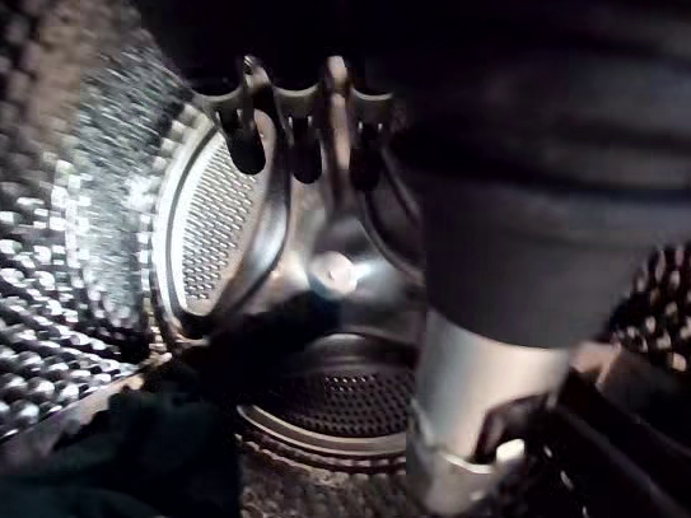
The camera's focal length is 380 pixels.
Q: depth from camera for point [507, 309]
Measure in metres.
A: It's roughly 0.063 m from the lens.
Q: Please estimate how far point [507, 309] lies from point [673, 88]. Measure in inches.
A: Looks like 2.3 in.
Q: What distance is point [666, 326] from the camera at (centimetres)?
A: Looks like 10.7 cm.
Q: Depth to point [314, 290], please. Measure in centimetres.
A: Approximately 53.5 cm.
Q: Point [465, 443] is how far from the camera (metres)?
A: Maybe 0.078 m.
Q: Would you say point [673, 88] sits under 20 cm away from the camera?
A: Yes.
